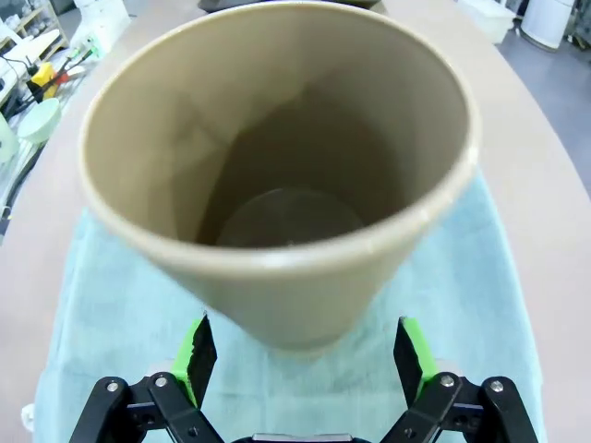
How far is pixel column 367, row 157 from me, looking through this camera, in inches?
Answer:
Maybe 4.5 inches.
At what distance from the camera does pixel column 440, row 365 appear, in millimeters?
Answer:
Its depth is about 98 millimeters.
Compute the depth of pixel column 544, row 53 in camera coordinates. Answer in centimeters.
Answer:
197.6 centimeters from the camera.
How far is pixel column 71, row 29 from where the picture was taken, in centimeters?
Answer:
Roughly 277.7 centimeters from the viewpoint.
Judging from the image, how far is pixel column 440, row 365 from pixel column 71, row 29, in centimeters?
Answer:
My estimate is 452.9 centimeters.
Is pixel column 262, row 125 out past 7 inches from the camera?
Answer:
No.
